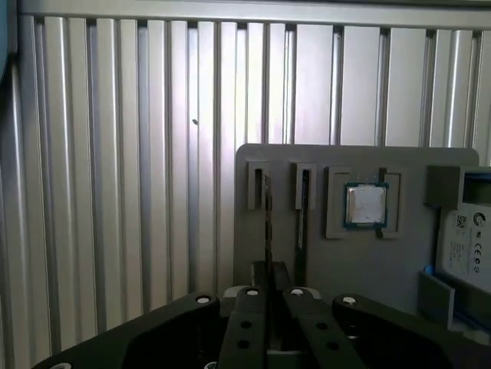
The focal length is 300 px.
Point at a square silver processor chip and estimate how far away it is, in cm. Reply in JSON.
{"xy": [365, 199], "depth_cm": 23.9}
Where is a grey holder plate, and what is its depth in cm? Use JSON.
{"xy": [374, 265], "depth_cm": 25.6}
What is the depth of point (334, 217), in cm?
24.3
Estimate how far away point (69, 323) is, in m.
0.258
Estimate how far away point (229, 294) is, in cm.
12.3
